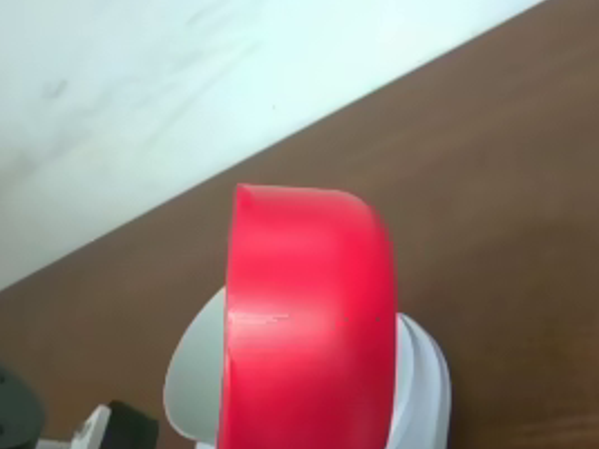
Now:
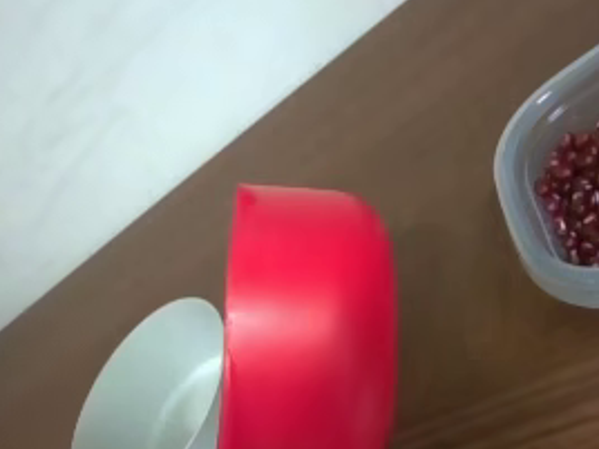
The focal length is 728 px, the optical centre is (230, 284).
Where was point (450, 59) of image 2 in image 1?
out of view
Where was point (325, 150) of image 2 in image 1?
[466, 122]
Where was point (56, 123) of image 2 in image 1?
[190, 46]
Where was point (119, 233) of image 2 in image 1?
[228, 168]
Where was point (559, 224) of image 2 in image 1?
out of view
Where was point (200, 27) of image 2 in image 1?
out of view
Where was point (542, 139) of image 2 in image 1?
out of view
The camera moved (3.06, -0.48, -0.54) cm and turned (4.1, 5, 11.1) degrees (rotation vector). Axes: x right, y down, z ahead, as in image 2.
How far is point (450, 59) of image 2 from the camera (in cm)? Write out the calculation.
In image 1: out of view, so can't triangulate
Estimated depth ≈ 49.8 cm
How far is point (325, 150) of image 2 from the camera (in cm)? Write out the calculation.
In image 1: (466, 122)
Lens distortion: small
With the camera's turn undone = (466, 122) rotated by (-4.1, -5, -11.1) degrees = (366, 144)
Parallax in x = 366 − 325 = 41 px
Pixels from centre = 366 − 230 = 136 px
Depth = (focal length × move right − pixels from centre × move ahead) / parallax = (728 × 3.06 − 136 × (-0.54)) / 41 = (2227.68 − (-73.44)) / 41 = 2301.12 / 41 = 56.1 cm
